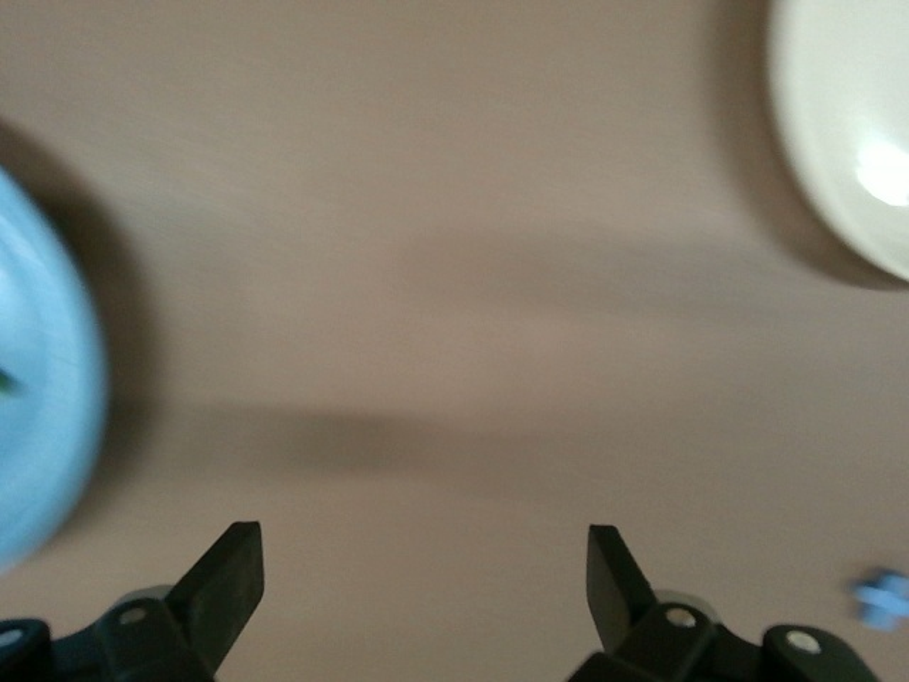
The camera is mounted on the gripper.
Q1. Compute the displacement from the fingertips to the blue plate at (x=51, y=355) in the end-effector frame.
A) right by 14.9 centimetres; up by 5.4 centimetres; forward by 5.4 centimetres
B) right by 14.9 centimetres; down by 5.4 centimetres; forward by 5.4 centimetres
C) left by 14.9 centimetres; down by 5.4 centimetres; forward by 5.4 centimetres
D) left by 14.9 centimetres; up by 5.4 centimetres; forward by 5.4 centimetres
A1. D)

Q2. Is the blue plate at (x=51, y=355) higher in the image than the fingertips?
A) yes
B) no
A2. A)

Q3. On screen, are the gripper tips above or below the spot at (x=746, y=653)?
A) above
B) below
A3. A)

